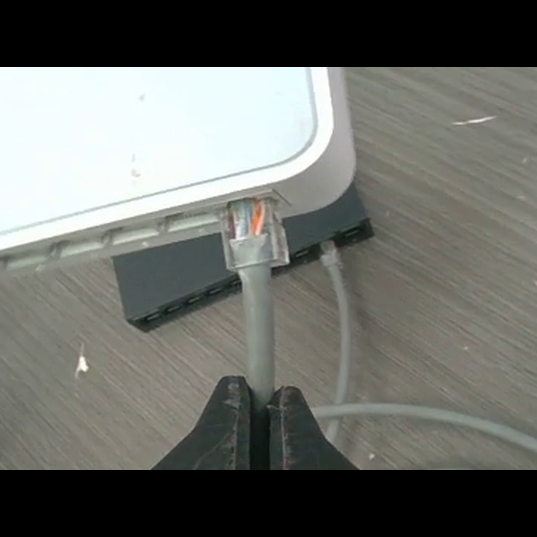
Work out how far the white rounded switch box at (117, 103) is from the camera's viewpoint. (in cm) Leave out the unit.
13.5
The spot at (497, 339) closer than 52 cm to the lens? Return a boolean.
true
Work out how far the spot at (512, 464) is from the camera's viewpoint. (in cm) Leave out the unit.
31.2
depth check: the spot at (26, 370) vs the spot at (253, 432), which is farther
spot at (26, 370)
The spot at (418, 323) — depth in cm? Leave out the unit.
35.7
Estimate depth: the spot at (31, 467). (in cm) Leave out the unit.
39.2
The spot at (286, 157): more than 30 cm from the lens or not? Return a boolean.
false
